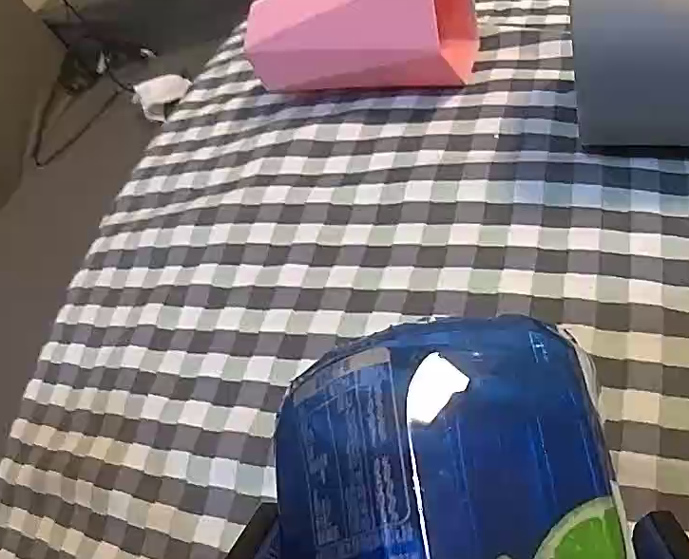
the spot at pixel 530,38 camera range: 25.3cm.
closest between the spot at pixel 550,339 and the spot at pixel 664,268: The spot at pixel 550,339.
the spot at pixel 550,339 distance from the spot at pixel 45,44: 112.1cm.
the spot at pixel 231,255 depth (from camera): 23.1cm.
measured depth of the spot at pixel 61,38: 95.5cm.
the spot at pixel 35,436 camera distance: 22.0cm.
depth at the spot at pixel 45,44: 92.2cm.
